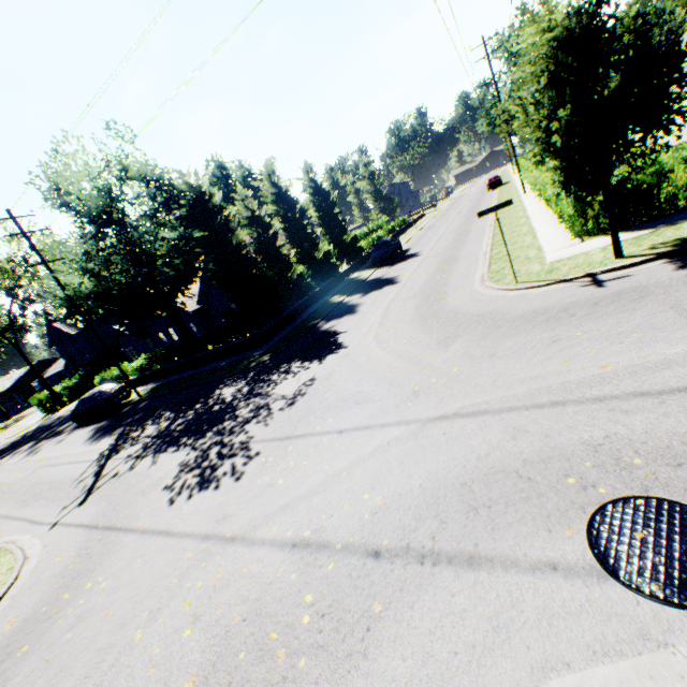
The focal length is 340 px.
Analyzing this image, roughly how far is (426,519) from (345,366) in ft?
22.1

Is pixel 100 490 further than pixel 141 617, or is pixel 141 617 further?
pixel 100 490

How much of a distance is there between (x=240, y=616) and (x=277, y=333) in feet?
56.3

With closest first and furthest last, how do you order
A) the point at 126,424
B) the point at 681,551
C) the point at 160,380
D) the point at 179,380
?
the point at 681,551 → the point at 126,424 → the point at 179,380 → the point at 160,380

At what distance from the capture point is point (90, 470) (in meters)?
12.8

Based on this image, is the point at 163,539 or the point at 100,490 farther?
the point at 100,490

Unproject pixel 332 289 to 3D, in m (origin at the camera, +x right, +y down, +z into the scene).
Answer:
(-0.91, -4.38, 27.75)

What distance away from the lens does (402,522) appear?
15.4 feet

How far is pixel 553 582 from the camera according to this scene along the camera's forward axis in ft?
10.9

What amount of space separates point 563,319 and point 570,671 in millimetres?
6690

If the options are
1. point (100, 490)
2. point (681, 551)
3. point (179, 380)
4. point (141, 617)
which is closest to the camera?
point (681, 551)

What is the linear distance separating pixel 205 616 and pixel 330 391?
19.1ft

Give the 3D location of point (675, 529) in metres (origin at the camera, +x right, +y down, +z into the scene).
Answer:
(3.17, 1.78, 3.28)

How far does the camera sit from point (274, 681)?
3607 millimetres

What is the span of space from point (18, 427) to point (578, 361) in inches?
2022

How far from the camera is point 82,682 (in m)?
4.63

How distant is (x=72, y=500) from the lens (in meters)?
10.9

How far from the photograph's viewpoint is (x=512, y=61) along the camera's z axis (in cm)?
6034

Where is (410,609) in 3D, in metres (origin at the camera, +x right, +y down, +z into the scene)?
(0.71, 2.83, 3.66)

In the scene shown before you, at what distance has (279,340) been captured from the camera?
18.6 metres

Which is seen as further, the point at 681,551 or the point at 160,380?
the point at 160,380

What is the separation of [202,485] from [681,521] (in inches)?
326

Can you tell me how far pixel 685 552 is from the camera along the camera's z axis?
3096mm
